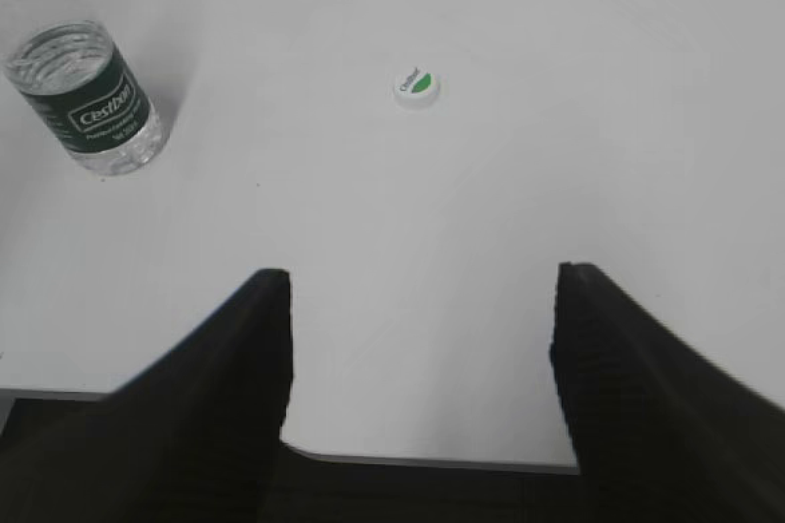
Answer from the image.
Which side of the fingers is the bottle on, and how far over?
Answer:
19.0 cm to the left.
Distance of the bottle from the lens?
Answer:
35.4 cm.
